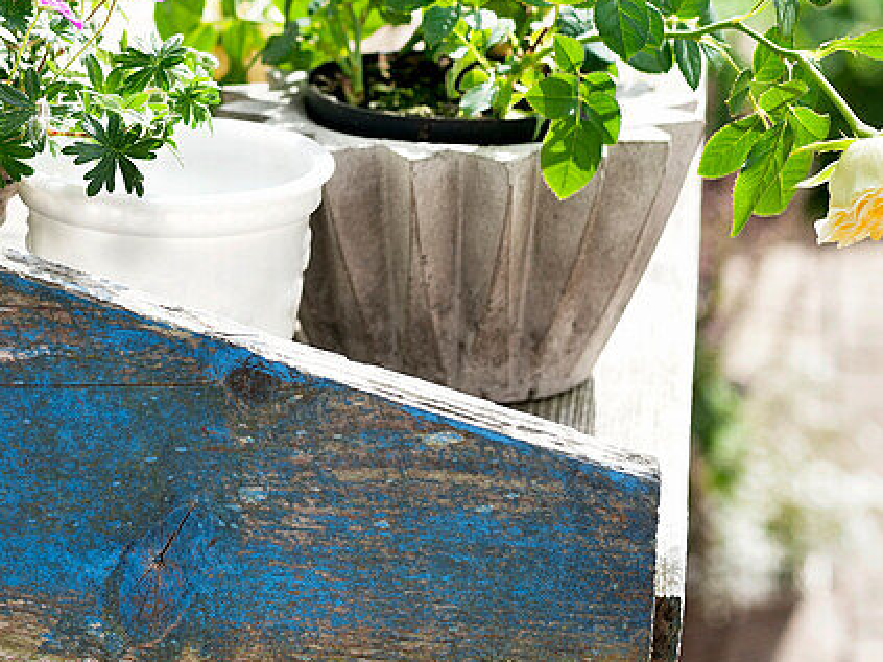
Work out how far the white ceramic pot seen at x=195, y=222 is from the camera's viewpoint. In m, please. Answer: 1.49 m
